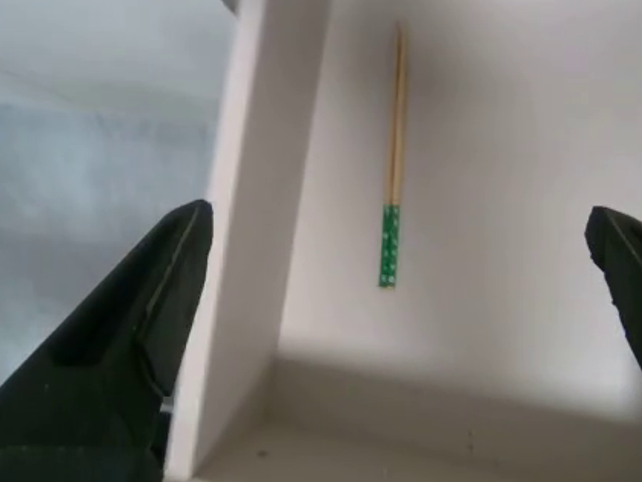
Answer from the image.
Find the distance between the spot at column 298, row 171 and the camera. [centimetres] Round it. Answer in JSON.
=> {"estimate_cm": 45}
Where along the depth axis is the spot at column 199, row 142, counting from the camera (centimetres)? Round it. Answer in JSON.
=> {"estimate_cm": 83}
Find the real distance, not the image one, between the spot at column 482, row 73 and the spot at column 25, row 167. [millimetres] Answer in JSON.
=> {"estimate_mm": 851}
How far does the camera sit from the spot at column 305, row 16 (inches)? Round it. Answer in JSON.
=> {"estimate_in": 16}
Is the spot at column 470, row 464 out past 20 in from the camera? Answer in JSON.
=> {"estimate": false}
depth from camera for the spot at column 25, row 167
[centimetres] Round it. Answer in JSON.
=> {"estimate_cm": 94}
